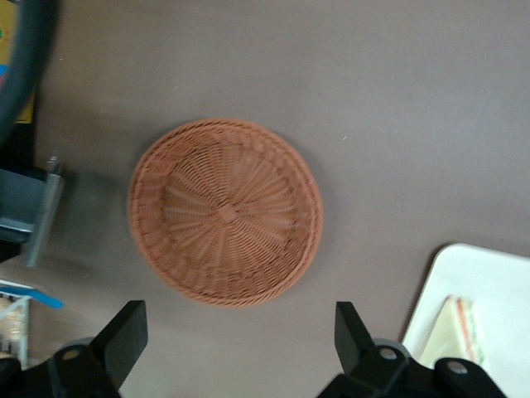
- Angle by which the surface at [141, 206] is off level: 59 deg
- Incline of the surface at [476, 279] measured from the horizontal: 1 deg
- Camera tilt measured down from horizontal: 75 deg
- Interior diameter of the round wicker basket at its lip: 27 centimeters
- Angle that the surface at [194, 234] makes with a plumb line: 88 deg
